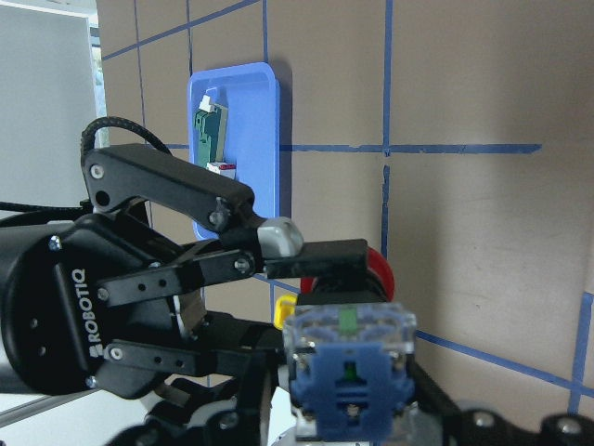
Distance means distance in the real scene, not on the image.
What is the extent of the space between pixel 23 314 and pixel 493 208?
1.463 ft

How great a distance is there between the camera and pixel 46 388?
17.7 cm

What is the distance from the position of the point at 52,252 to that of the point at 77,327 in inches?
1.34

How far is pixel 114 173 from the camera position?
167 millimetres

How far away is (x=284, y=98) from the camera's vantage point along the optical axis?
2.256ft

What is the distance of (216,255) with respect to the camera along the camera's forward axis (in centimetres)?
16.8

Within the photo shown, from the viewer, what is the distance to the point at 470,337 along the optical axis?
51.5cm

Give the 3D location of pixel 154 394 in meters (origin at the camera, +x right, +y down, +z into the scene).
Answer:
(-0.068, 0.080, 0.202)

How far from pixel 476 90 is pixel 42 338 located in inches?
18.10

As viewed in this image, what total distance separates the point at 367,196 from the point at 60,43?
1.556 m

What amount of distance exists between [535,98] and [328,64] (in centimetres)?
28.6

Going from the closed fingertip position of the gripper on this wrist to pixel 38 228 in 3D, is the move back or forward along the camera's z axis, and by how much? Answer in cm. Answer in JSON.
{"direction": "forward", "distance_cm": 2.9}

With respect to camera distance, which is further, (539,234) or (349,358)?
(539,234)

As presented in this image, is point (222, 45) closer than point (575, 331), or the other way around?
point (575, 331)

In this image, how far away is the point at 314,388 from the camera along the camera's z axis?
12.7 cm

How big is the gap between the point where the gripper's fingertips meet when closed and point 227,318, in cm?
6.4

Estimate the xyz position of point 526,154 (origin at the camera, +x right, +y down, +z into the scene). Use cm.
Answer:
(23.3, -7.0, 44.1)

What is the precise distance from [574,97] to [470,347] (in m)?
0.296

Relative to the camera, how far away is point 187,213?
164 millimetres

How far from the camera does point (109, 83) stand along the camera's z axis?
1.186 meters

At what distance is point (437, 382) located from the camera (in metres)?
0.556

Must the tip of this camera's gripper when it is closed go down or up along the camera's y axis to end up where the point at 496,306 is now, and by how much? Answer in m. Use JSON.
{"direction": "down", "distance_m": 0.036}

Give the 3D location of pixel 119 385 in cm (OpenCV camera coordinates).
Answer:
(-7.9, 7.1, 19.0)

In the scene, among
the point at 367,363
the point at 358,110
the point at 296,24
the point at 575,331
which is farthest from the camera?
the point at 296,24

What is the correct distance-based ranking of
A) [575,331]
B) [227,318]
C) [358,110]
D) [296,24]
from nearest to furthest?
1. [227,318]
2. [575,331]
3. [358,110]
4. [296,24]

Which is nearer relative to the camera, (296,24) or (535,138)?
(535,138)

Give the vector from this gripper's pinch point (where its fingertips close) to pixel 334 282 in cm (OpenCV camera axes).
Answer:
(0.2, -3.5, 0.4)
